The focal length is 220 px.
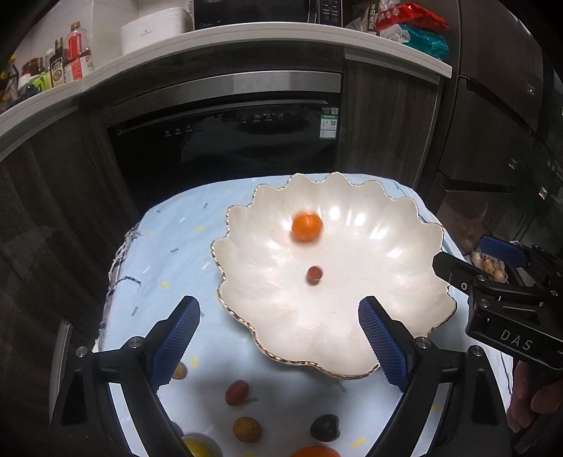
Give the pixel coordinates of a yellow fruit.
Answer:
(199, 445)

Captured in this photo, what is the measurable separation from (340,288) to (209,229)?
216mm

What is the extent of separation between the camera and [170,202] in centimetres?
39.0

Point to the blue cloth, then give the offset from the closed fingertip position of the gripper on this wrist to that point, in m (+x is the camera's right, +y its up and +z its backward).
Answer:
(169,267), offset (-0.155, -0.004, -0.149)

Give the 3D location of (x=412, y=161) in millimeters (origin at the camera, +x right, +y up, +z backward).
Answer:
(415, 245, -552)

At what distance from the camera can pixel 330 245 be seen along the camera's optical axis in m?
0.302

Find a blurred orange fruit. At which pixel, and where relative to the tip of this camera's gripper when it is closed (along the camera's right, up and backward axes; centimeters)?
(306, 227), offset (3.7, 5.1, -15.8)

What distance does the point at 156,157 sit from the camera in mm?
456

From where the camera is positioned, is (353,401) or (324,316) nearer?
(353,401)

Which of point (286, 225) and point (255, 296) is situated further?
point (286, 225)

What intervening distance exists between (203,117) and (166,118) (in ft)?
0.299

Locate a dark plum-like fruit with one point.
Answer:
(325, 427)

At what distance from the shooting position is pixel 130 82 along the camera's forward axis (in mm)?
299

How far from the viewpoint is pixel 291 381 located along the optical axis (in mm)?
182

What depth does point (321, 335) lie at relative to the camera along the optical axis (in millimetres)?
207

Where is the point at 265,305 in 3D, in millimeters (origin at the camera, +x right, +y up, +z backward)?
(-14, -71, -230)

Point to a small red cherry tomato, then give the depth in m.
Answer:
(313,274), 0.252 m

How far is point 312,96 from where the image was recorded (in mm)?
408

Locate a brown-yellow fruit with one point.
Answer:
[246, 429]

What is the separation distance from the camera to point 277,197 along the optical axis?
1.009 ft

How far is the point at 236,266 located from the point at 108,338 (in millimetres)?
199

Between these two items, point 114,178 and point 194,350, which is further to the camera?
point 114,178

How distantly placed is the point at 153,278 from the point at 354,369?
268 millimetres
